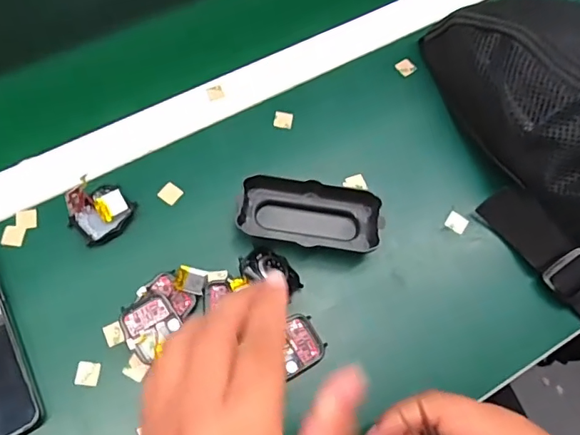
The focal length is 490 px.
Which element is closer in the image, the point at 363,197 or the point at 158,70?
the point at 363,197

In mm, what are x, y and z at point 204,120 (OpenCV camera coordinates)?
(-75, -85, 427)

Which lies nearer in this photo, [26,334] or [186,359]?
[186,359]

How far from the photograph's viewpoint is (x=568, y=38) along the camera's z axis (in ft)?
1.26

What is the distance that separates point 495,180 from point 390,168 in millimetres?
86

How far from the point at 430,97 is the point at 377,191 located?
11.5 cm

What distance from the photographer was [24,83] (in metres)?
0.44

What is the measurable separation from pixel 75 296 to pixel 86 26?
599 mm

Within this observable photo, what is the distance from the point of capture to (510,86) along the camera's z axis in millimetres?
394

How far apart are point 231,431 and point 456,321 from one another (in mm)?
251

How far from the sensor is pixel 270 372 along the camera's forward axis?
0.743 ft

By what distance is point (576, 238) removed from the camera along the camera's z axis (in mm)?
387

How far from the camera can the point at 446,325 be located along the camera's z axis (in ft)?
1.33

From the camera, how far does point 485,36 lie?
1.343 ft

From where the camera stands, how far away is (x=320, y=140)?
17.10 inches

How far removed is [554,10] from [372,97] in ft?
0.52

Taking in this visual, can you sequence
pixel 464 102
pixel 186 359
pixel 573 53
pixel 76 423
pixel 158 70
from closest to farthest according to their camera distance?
pixel 186 359 < pixel 76 423 < pixel 573 53 < pixel 464 102 < pixel 158 70

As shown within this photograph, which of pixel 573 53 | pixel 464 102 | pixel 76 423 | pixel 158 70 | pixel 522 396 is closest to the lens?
pixel 76 423

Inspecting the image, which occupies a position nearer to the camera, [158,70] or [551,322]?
[551,322]

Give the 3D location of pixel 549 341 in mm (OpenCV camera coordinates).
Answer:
(206, 99, 400)

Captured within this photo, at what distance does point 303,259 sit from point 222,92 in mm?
169

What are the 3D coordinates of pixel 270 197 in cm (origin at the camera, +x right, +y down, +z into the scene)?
(-1.6, -1.6, 39.7)

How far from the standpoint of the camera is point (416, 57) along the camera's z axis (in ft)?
1.54
